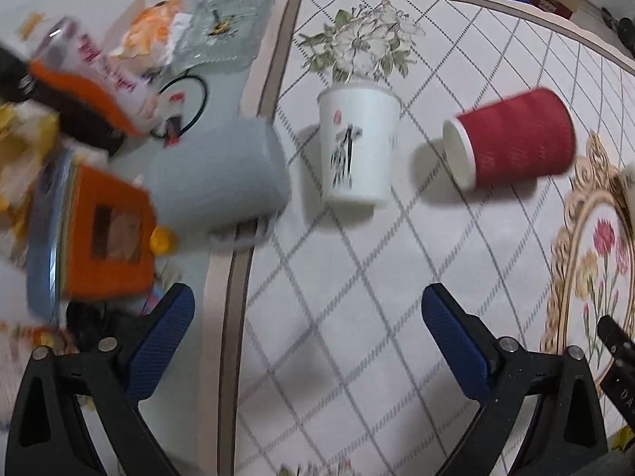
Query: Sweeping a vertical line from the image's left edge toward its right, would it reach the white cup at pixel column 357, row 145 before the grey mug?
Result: no
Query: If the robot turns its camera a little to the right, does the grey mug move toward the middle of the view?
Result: no
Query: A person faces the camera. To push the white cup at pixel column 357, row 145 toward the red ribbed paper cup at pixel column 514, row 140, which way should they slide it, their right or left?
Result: left
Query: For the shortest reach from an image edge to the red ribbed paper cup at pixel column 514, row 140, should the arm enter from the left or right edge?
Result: right
